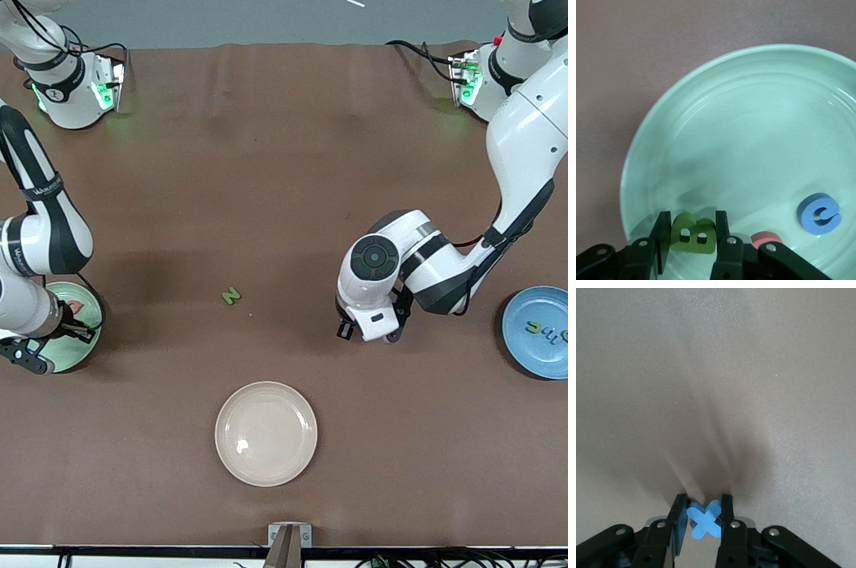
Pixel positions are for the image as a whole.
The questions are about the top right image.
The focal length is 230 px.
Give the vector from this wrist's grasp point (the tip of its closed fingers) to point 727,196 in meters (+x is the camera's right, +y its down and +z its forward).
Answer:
(0.026, -0.018, 0.005)

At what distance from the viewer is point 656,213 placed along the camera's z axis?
0.517ft

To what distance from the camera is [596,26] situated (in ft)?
0.464

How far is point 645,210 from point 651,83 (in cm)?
8.6

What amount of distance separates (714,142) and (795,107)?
0.061 metres

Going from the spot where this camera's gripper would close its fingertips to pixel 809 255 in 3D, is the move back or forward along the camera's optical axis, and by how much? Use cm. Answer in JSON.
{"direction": "forward", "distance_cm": 1.9}

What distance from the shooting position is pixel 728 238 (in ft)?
0.388

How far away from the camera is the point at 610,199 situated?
16.5 cm

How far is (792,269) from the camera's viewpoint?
0.306 feet

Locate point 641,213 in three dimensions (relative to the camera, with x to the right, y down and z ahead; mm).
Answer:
(-50, 49, 148)

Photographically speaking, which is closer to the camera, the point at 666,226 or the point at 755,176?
the point at 666,226

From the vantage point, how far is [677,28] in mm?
146

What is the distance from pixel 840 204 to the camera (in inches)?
6.94

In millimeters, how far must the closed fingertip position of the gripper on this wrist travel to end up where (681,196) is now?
21

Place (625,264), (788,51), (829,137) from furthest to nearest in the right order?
(829,137)
(788,51)
(625,264)

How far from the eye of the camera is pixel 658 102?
0.130m

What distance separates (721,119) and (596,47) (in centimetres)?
9.5

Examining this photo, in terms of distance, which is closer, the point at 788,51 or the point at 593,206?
the point at 788,51

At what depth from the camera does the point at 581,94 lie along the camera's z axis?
14.9 centimetres

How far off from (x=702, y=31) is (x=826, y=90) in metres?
0.091

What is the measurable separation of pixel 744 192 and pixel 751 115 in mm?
57

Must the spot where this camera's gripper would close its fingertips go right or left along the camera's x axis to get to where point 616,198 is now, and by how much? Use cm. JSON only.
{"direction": "left", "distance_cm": 5.7}

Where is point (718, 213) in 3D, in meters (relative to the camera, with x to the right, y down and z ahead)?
(0.001, 0.050, 0.153)

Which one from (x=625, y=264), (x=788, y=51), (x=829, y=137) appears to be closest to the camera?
(x=625, y=264)

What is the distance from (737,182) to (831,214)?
0.253 feet

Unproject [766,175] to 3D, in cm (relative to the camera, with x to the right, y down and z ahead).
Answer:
(3.7, 2.6, 16.8)
